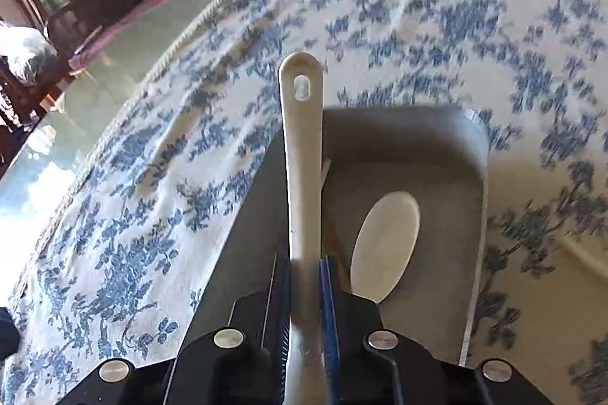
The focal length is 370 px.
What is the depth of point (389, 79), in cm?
29.8
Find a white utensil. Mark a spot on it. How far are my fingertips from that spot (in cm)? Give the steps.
Where the fingertips would meet: pixel (307, 278), depth ≈ 12.9 cm
White utensil: pixel (384, 244), depth ≈ 19.1 cm
Forward = object depth - fingertip depth = 19.1 - 12.9 = 6.2 cm
Right of the fingertips ≈ 4.2 cm
Down from the fingertips ≈ -0.1 cm
Distance = √(forward² + right² + down²) = √(6.2² + 4.2² + (-0.1)²) = 7.5 cm
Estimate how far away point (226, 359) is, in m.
0.07
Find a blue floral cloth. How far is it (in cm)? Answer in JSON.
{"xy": [607, 63], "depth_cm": 21.8}
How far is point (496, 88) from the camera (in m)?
0.25
